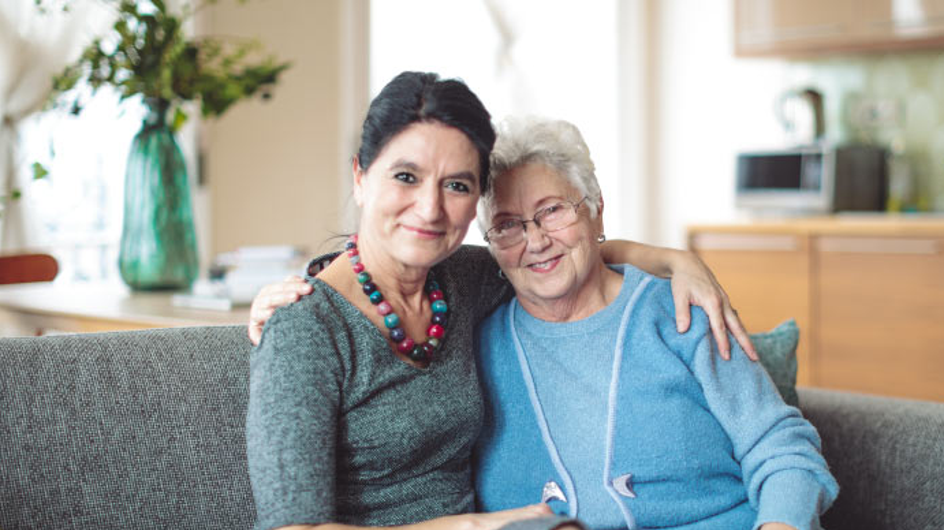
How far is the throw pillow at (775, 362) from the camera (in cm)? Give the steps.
Opposite edges: (768, 330), (798, 405)
Actual size ≈ 15.0 cm
Size in pixels = sqrt((798 - 768)^2 + (405 - 330)^2) = 81 px
Focal length ≈ 1070 px
Distance from the camera = focal length * actual size / size in pixels = 1070 * 15.0 / 81 = 198.1 cm
